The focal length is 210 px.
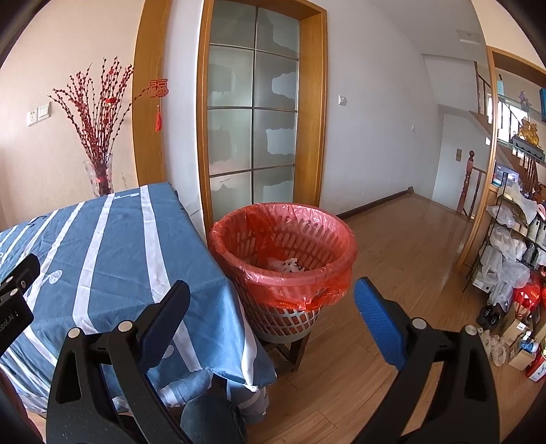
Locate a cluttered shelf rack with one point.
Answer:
[511,246]

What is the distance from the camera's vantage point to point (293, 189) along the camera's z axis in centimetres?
200.7

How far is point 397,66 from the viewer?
73.01 inches

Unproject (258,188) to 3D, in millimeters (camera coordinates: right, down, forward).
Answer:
(-118, -288, 1798)

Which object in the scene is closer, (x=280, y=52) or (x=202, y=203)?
(x=202, y=203)

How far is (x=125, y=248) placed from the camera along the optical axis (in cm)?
31.1

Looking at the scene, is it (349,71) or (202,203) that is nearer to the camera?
(202,203)

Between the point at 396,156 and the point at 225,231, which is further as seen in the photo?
the point at 396,156

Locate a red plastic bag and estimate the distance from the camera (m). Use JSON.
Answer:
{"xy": [283, 252], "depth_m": 0.569}

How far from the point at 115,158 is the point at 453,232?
348.3cm

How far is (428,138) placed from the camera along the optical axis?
3.162 meters

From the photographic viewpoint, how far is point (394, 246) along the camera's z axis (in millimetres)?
1752

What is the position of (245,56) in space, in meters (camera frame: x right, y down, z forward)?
(-0.206, -1.251, 1.217)

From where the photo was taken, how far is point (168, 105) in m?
0.887

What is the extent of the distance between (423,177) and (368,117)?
2847mm

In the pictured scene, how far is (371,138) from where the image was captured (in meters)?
2.003

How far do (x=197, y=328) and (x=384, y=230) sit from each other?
219.8cm

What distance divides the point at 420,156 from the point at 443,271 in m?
2.732

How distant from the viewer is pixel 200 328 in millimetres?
277
